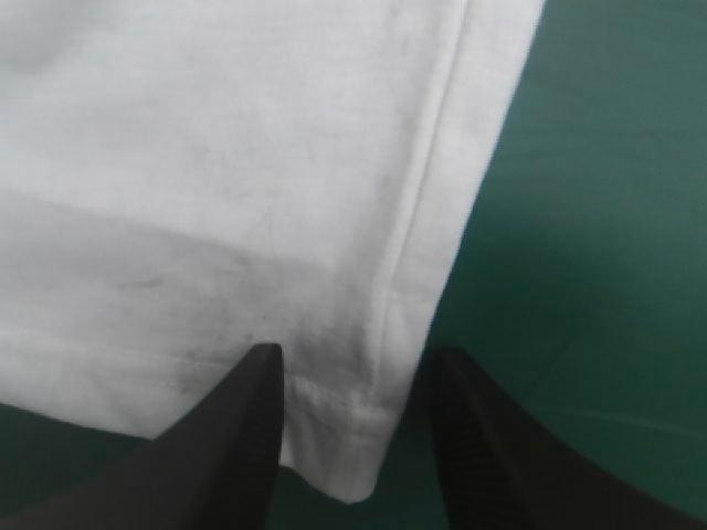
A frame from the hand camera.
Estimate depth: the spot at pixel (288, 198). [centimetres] Its depth is about 11.0 cm.
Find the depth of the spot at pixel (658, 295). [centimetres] Maybe 11.3 cm.
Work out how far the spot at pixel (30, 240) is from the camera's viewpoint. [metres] It's about 0.115 m away.
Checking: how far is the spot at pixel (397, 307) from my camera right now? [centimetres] 11.3 cm.
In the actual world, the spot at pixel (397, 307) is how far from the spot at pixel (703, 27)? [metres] 0.074 m or so.
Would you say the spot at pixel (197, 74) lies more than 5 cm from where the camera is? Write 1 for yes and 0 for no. 1
